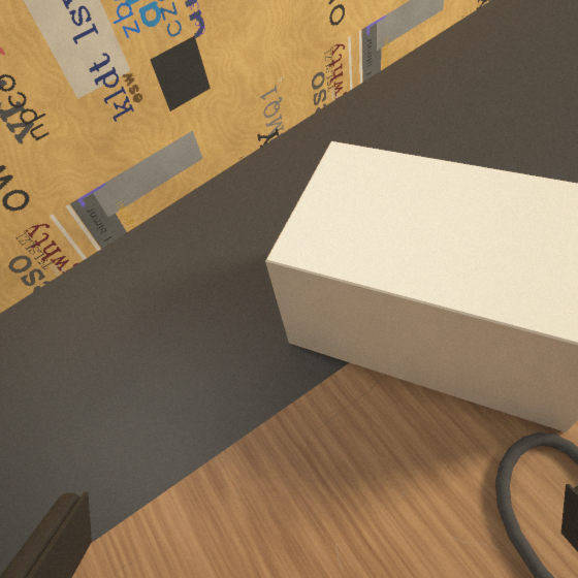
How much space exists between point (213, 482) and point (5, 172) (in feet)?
1.121

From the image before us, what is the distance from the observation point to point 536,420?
25.8 centimetres

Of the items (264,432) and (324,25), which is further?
(324,25)

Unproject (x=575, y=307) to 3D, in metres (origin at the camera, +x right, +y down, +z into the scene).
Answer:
(0.116, 0.007, 0.203)

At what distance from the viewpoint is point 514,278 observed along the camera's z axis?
0.214 meters

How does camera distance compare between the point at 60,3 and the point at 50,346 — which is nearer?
the point at 50,346

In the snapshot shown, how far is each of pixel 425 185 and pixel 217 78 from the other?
1.137ft

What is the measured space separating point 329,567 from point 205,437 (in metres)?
0.094

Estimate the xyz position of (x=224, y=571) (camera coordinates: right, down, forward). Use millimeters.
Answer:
(-31, 137, 242)

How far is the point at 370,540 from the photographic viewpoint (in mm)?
241

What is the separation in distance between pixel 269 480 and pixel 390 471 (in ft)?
0.207

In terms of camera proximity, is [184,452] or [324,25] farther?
[324,25]

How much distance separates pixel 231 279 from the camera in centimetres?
34.3

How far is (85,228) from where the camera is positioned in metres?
0.528

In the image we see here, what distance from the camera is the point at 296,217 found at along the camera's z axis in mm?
251

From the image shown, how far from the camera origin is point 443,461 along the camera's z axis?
256 millimetres

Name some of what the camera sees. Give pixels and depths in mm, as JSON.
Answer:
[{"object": "box", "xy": [438, 278], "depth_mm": 219}]

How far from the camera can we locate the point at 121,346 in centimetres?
32.4
